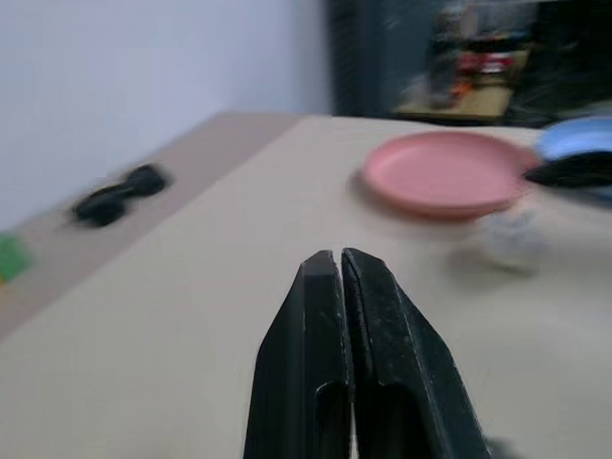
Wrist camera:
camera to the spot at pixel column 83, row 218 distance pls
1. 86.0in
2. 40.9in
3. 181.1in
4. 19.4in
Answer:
4
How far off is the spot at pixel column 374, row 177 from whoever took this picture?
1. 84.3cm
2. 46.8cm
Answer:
2
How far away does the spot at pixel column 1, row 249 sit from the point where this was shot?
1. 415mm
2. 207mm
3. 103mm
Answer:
1
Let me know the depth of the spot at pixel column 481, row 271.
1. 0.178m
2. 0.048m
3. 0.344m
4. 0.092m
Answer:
3
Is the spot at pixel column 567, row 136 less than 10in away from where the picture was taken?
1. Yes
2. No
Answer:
2
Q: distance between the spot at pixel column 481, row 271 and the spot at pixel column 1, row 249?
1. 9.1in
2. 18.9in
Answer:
2
